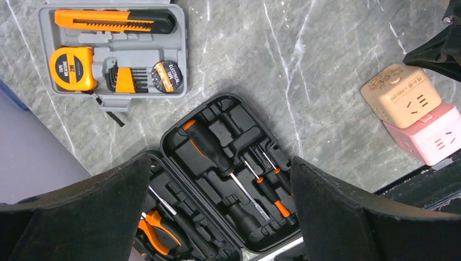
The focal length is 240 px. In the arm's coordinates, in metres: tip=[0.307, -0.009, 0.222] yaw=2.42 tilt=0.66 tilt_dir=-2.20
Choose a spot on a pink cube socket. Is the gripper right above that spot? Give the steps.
Pink cube socket: at (429, 140)
Where the gripper would land: (234, 114)
Gap right in the picture ~ 0.245 m
Gap up in the picture ~ -0.021 m
Picture right, in the arm's axes = (cos(yaw), sin(yaw)) = (cos(2.42), sin(2.42)) = (-0.751, 0.661)
Picture up, in the arm's axes = (-sin(yaw), cos(yaw)) = (-0.661, -0.751)
Move = gap right * picture right + gap up * picture up = 0.245 * (-0.751, 0.661) + (-0.021) * (-0.661, -0.751) = (-0.170, 0.178) m
Goal = tip + move = (0.307, -0.009) + (-0.170, 0.178) = (0.137, 0.169) m
Distance to move = sqrt((-0.170)**2 + 0.178**2) = 0.246 m
Lined up (within 0.02 m)? 0.246 >= 0.02, so no
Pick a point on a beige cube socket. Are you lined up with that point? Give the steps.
Beige cube socket: at (400, 94)
Where the gripper would land: (234, 114)
Gap right in the picture ~ 0.201 m
Gap up in the picture ~ 0.034 m
Picture right, in the arm's axes = (cos(yaw), sin(yaw)) = (cos(2.42), sin(2.42)) = (-0.751, 0.661)
Picture up, in the arm's axes = (-sin(yaw), cos(yaw)) = (-0.661, -0.751)
Move = gap right * picture right + gap up * picture up = 0.201 * (-0.751, 0.661) + 0.034 * (-0.661, -0.751) = (-0.173, 0.107) m
Goal = tip + move = (0.307, -0.009) + (-0.173, 0.107) = (0.134, 0.098) m
Distance to move = sqrt((-0.173)**2 + 0.107**2) = 0.203 m
Lined up (within 0.02 m)? 0.203 >= 0.02, so no
